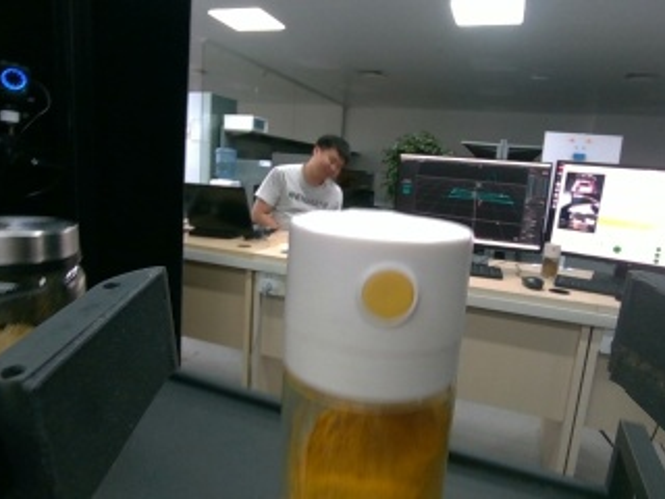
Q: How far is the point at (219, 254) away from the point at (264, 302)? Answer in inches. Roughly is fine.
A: Approx. 10 inches.
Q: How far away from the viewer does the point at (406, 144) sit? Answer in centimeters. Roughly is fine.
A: Approx. 354 centimeters.
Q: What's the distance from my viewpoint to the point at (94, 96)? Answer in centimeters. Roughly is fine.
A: Approx. 134 centimeters.
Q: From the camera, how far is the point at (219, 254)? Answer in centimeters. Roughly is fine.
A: Approx. 177 centimeters.
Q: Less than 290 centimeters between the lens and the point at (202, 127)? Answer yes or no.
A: No.
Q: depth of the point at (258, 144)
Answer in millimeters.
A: Approx. 5327 millimeters.
